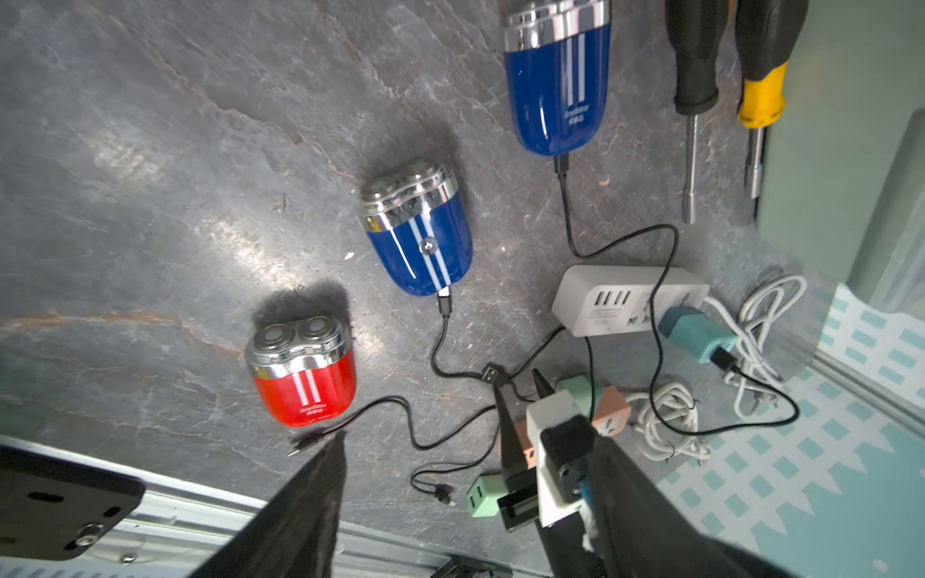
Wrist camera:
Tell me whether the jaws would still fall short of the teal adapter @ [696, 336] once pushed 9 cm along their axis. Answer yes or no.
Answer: yes
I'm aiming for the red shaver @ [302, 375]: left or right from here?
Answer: Looks like left.
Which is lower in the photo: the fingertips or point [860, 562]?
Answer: Point [860, 562] is lower in the photo.
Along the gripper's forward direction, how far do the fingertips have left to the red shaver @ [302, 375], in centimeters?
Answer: It's 8.2 cm.
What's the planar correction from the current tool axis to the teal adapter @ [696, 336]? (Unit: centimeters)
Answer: Move the gripper 20.0 cm to the right and 8.0 cm down.
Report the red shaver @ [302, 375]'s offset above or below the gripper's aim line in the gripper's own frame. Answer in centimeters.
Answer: The TCP, moving up or down in the gripper's own frame to center on the red shaver @ [302, 375], needs to go 4.3 cm down.
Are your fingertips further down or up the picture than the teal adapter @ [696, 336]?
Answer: In the picture, the fingertips appear further down.
